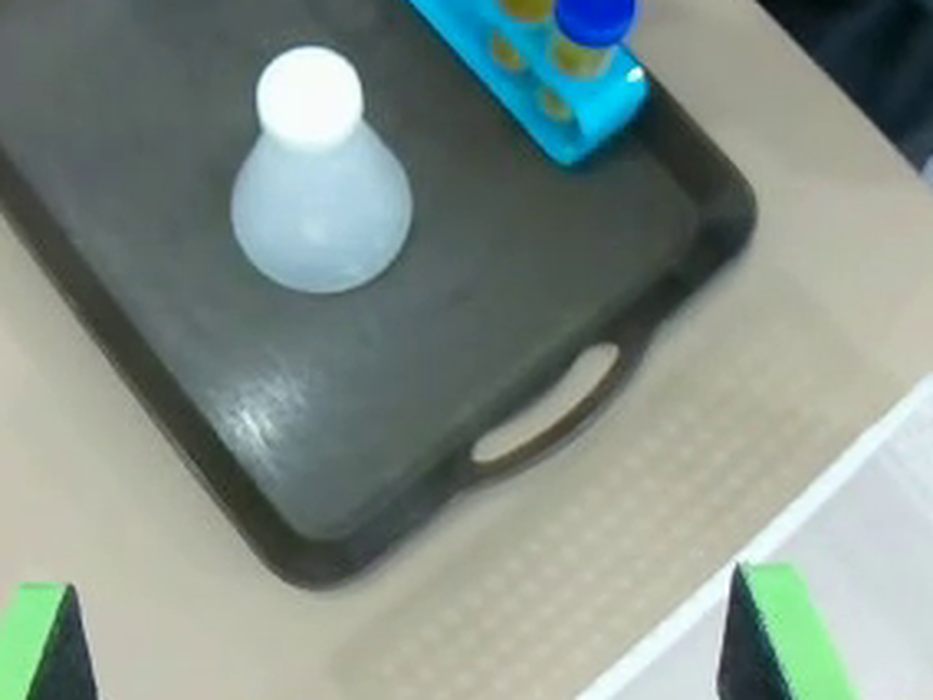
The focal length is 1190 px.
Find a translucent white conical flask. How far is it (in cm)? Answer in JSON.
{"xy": [317, 208], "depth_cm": 49.8}
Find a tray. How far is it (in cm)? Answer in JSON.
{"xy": [83, 41], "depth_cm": 59.4}
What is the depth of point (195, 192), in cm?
57.1
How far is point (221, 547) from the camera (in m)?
0.53
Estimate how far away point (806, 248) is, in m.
0.57
